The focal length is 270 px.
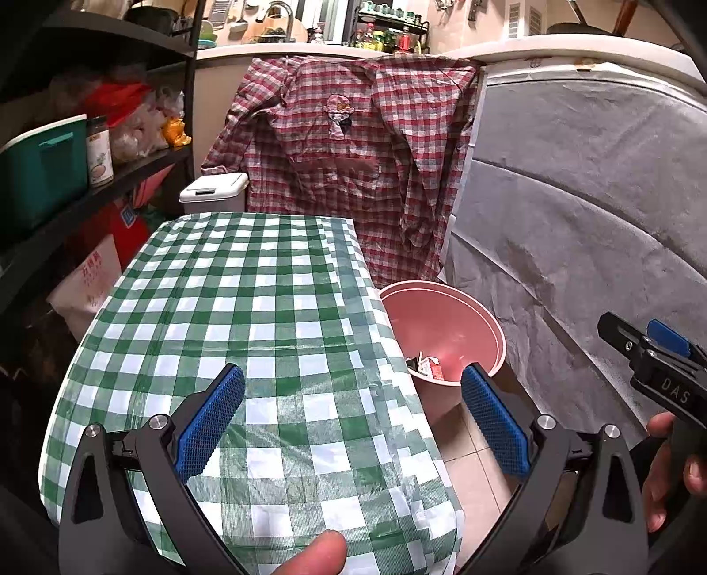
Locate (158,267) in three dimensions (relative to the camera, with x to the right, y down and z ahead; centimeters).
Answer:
(-36.3, -3.7, 40.8)

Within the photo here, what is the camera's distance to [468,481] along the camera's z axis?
44.0 centimetres

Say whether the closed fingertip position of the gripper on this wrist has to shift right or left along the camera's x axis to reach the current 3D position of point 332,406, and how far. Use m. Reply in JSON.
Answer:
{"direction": "left", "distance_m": 0.022}

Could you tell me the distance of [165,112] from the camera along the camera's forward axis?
0.626m

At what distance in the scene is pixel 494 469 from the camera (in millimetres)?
460

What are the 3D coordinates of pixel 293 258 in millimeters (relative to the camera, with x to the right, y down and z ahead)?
(-111, -54, 487)

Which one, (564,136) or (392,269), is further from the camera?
(392,269)

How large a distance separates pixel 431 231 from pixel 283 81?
2.285 feet

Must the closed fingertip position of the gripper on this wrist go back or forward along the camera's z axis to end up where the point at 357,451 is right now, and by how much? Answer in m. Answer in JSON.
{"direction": "forward", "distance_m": 0.093}

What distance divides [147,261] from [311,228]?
365mm

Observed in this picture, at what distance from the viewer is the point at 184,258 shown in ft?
1.456

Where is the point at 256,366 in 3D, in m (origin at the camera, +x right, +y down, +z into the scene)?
(-0.112, 0.089, 0.290)

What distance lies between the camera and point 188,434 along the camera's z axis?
62 mm

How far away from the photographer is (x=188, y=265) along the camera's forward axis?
16.73 inches

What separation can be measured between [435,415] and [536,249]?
0.344 meters

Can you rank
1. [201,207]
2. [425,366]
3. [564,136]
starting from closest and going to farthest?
1. [564,136]
2. [425,366]
3. [201,207]

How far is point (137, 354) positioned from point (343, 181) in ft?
2.465

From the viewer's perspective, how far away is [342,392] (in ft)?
0.910

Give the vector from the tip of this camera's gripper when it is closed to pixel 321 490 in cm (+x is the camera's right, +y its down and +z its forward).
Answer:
(-2.9, 14.2, 5.8)

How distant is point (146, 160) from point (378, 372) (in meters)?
0.780

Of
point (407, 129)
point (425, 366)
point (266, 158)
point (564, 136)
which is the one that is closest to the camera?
point (564, 136)

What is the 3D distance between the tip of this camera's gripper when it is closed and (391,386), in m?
0.182

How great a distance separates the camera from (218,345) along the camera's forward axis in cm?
30.2

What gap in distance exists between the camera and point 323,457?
8.48 inches

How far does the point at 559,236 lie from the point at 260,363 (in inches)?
18.34

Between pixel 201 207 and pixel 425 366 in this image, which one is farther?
pixel 201 207

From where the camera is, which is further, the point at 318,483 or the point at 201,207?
the point at 201,207
